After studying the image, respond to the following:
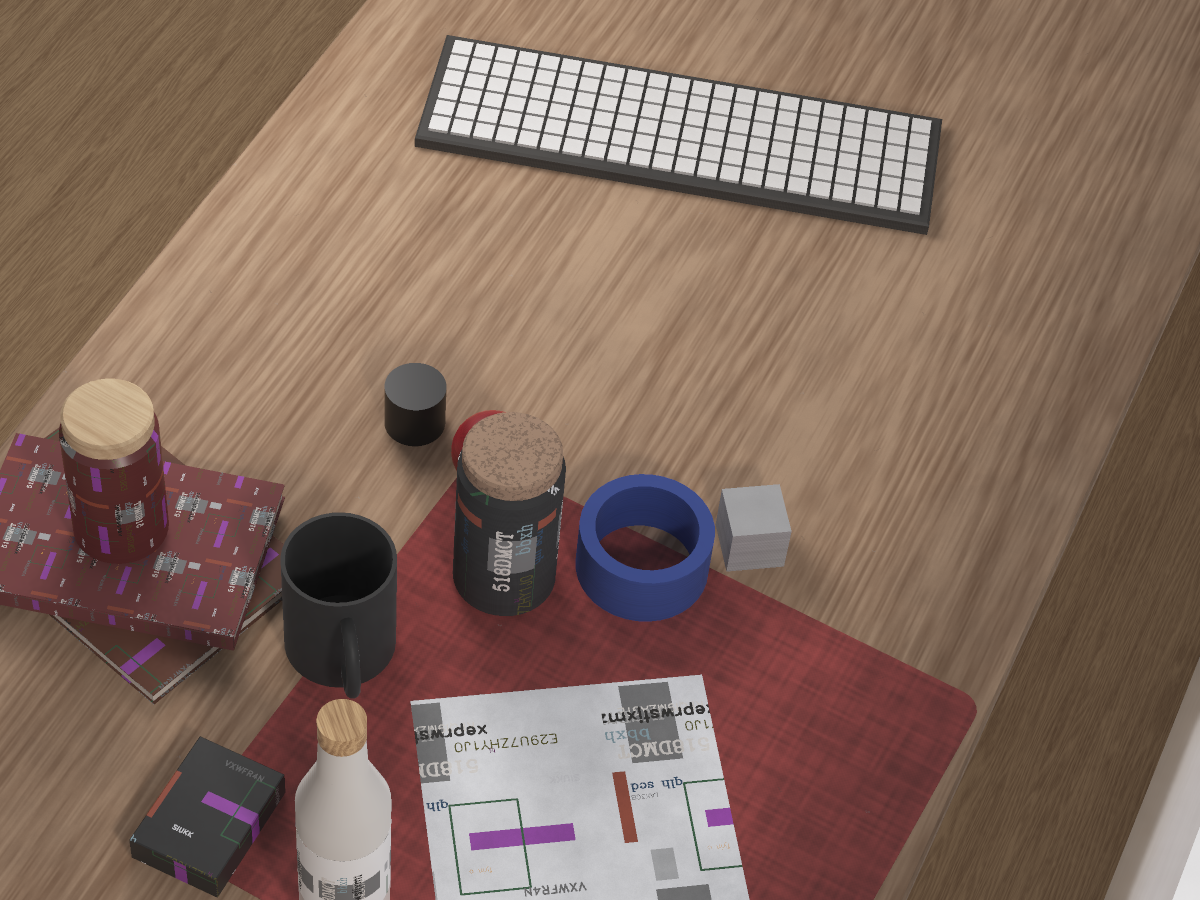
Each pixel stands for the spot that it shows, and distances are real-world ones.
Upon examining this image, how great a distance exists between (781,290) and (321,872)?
0.69m

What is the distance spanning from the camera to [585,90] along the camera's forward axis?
2.19m

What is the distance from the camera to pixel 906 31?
2288 mm

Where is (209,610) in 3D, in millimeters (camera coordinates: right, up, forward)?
(-276, -114, 1816)

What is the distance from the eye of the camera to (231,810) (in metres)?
1.72

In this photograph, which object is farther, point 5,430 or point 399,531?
point 5,430

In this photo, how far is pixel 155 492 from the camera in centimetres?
179.3

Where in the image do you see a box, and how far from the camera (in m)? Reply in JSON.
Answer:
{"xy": [207, 816], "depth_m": 1.715}

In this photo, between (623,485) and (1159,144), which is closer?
(623,485)

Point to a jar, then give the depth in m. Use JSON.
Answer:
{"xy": [508, 513], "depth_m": 1.760}

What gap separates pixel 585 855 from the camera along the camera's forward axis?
174.5cm

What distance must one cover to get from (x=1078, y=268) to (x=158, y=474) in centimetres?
79.6

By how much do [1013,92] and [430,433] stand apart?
64.8 centimetres

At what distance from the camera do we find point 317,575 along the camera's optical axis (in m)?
1.83

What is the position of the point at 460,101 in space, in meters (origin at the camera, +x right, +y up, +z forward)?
(-0.118, 0.294, 2.169)

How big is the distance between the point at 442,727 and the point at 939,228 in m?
0.64

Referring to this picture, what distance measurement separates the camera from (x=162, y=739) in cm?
177.9

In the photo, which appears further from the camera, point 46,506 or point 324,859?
point 46,506

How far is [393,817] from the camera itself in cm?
175.3
